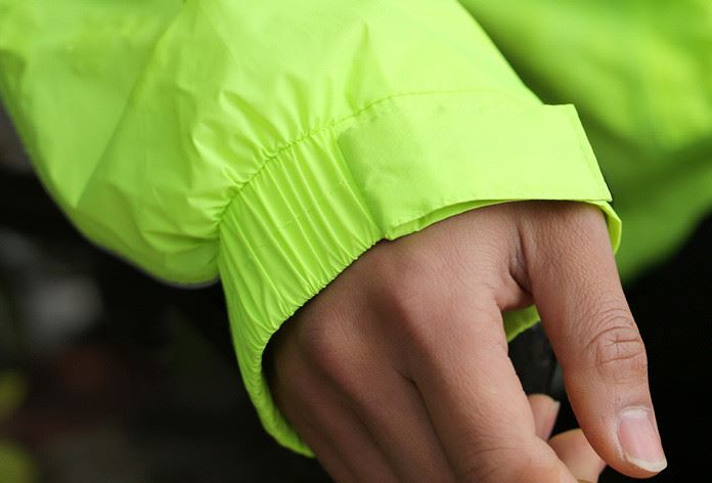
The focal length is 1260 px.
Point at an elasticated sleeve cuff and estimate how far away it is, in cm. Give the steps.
Pixel: (387, 202)
Endpoints: (224, 284), (571, 106)
Size in the image = √((571 − 224)² + (284 − 106)²) = 390 px
True size ≈ 10.2 cm
Distance from the camera = focal length × true size / size in the image = 1260 × 10.2 / 390 = 33.0 cm
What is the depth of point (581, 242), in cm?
32.7
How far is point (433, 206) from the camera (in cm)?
31.8
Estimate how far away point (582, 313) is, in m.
0.318
